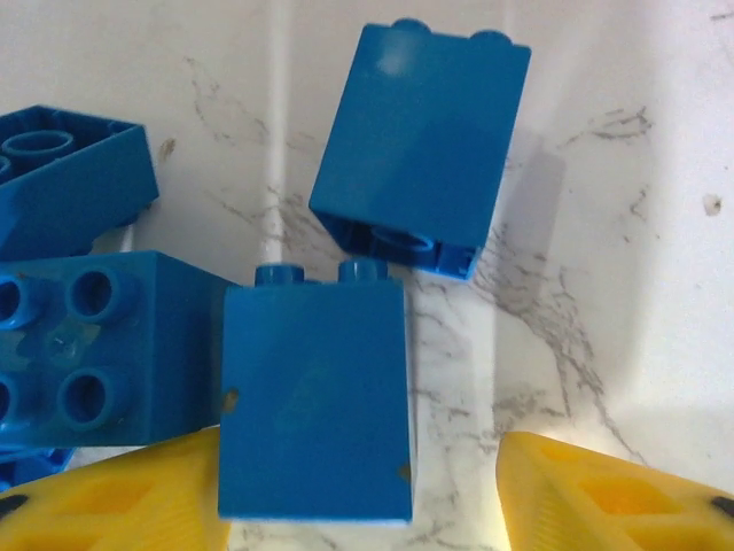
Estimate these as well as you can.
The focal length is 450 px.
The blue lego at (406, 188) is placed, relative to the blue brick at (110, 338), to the right in this shot.
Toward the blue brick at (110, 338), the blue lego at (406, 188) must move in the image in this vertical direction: down.
